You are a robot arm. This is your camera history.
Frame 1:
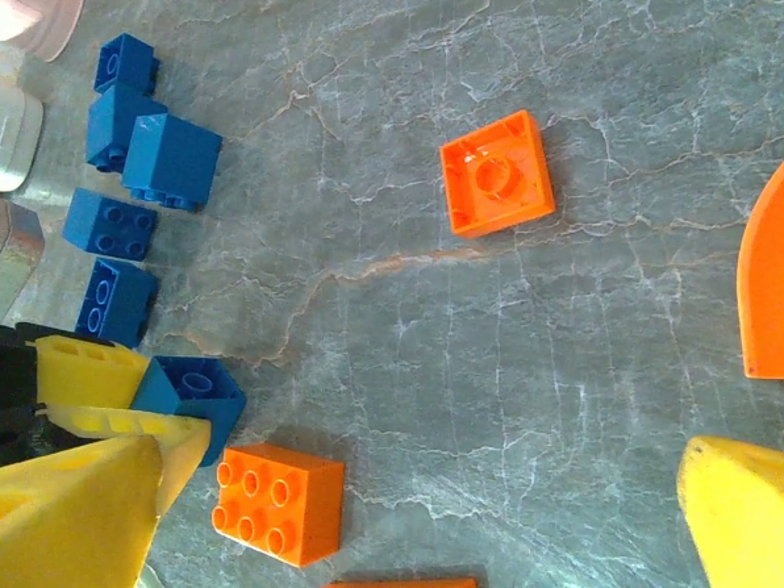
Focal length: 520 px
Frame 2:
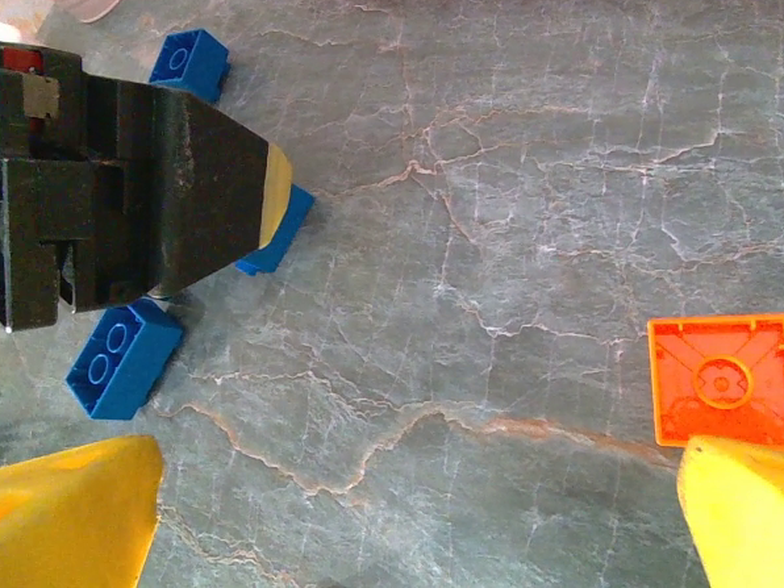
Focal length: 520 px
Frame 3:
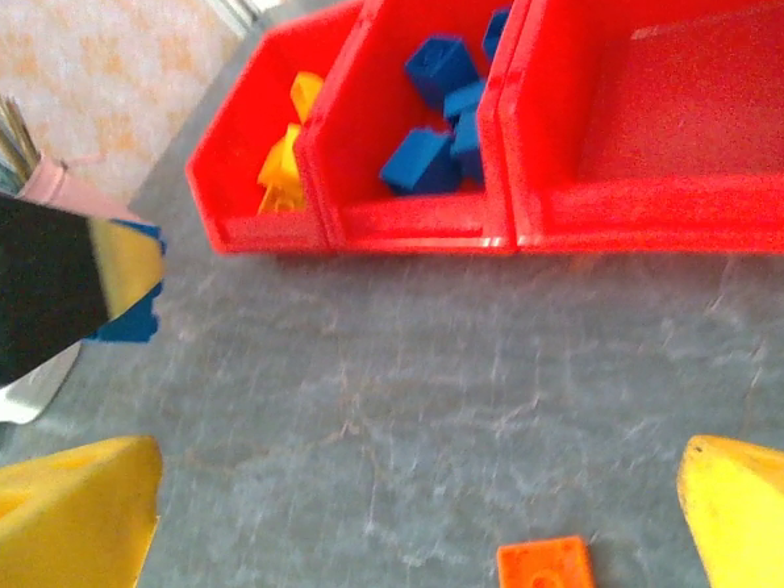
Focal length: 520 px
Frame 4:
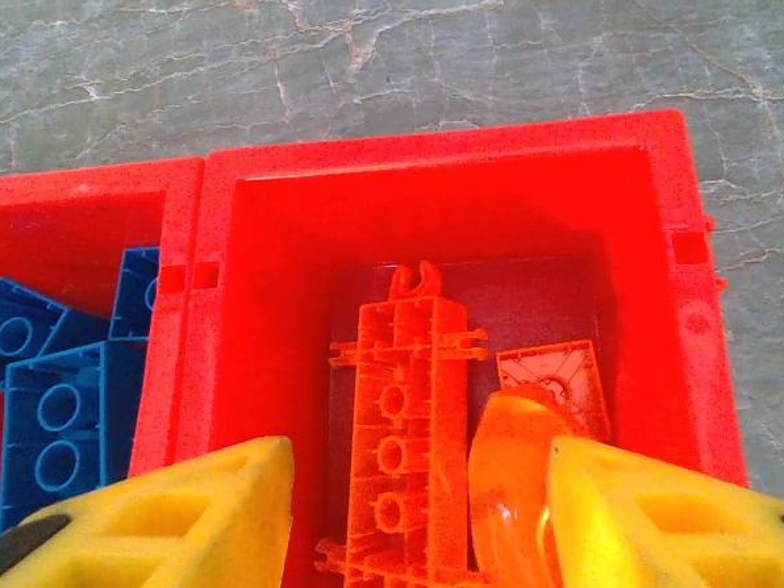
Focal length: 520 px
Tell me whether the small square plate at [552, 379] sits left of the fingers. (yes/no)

no

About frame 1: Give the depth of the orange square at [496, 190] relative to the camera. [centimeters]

15.9

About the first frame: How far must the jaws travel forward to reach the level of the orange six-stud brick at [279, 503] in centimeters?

5.5

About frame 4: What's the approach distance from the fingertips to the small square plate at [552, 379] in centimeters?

6.5

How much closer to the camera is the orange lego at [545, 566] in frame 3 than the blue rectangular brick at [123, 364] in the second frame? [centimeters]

3.1

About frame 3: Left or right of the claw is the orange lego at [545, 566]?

right

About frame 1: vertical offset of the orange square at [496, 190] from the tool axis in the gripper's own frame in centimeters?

up 2.4

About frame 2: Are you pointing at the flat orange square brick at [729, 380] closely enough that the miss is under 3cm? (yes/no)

no

